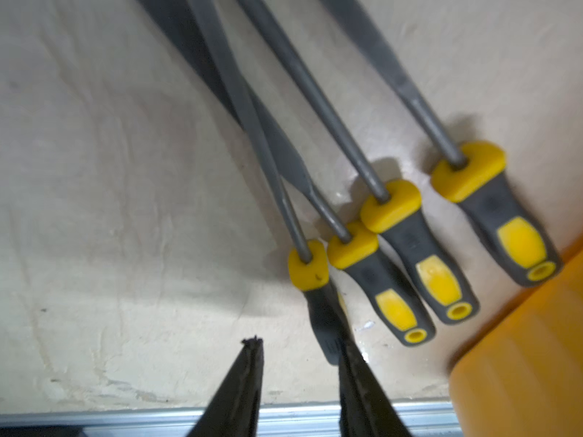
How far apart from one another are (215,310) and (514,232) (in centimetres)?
10.7

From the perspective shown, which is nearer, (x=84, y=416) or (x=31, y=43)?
(x=31, y=43)

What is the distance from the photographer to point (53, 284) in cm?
9.3

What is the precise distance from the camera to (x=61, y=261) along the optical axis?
0.087 metres

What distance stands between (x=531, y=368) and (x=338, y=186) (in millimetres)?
103

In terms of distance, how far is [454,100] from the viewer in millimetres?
60

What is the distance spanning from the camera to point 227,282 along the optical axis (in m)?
0.095

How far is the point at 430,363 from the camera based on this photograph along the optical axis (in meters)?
0.138

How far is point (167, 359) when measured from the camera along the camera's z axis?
4.91 inches

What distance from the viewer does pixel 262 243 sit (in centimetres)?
8.4

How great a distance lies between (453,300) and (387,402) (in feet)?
0.123

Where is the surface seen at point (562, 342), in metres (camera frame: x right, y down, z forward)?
(0.096, 0.041, 0.083)

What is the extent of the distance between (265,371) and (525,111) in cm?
14.8

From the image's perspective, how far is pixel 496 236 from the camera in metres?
0.068

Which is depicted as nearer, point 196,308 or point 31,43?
point 31,43

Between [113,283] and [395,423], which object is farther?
[113,283]

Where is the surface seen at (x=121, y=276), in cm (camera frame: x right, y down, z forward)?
(-6.1, 2.0, 9.2)
